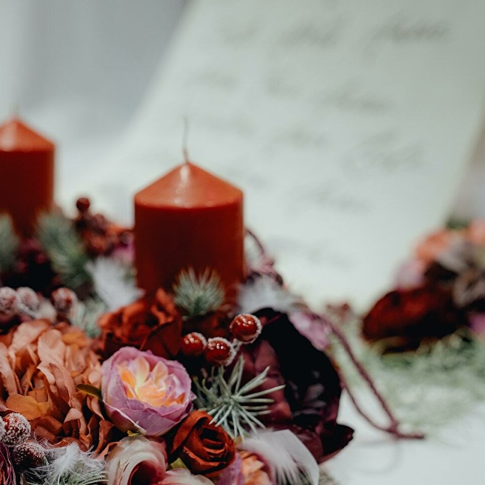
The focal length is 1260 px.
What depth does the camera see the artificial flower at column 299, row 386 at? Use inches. 23.0 in
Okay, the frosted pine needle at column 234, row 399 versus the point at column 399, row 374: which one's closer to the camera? The frosted pine needle at column 234, row 399
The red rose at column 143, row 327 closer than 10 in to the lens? No
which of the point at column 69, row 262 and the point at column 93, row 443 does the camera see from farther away The point at column 69, row 262
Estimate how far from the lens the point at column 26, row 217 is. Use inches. 28.7 in
